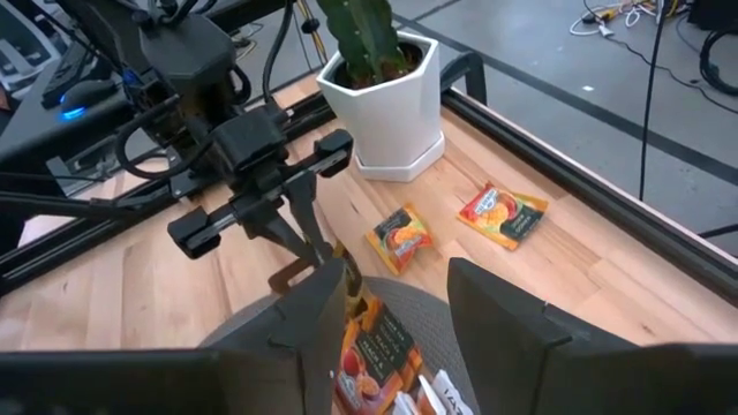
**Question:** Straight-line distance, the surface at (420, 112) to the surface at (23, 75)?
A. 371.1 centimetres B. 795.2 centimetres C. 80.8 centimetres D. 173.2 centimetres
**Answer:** A.

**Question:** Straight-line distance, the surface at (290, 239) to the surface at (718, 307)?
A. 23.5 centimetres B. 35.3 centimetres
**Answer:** B.

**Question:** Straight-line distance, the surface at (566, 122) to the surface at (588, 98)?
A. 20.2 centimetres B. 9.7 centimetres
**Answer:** A.

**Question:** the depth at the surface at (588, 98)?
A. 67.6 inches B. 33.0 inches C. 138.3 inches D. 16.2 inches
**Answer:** A.

